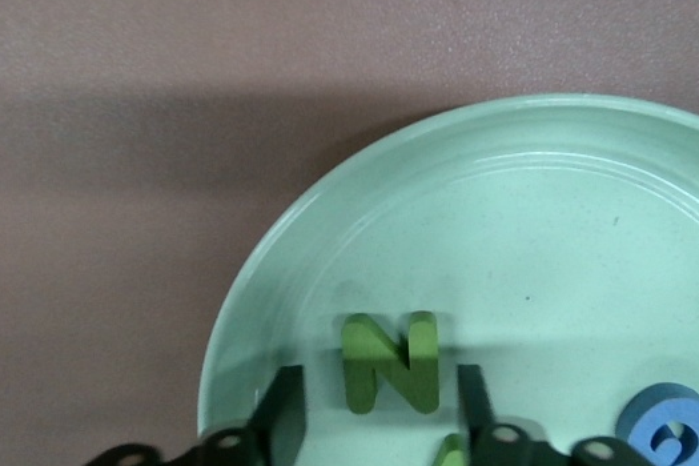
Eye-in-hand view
In a horizontally flipped, selfie-style version of this photo, is the mint green plate near (601,248) on the left or right? -> left
If you stood behind the camera looking the way it points, which hand would be on the side of the mint green plate near (601,248): right or left? -> right
